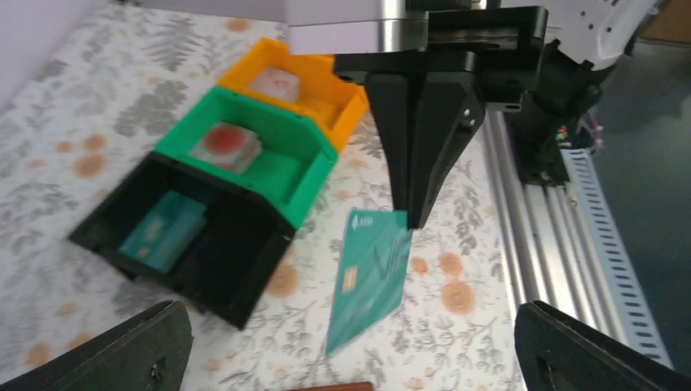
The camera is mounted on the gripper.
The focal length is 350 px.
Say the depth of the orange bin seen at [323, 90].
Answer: 53.0 centimetres
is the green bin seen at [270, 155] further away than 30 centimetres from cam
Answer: yes
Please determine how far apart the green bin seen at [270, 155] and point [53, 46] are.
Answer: 43.6 centimetres
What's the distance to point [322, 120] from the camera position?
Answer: 53.0 centimetres
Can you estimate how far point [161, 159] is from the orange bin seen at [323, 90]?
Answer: 25.3 centimetres
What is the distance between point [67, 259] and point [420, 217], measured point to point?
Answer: 41.6 centimetres
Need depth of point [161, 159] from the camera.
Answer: 38.0 centimetres
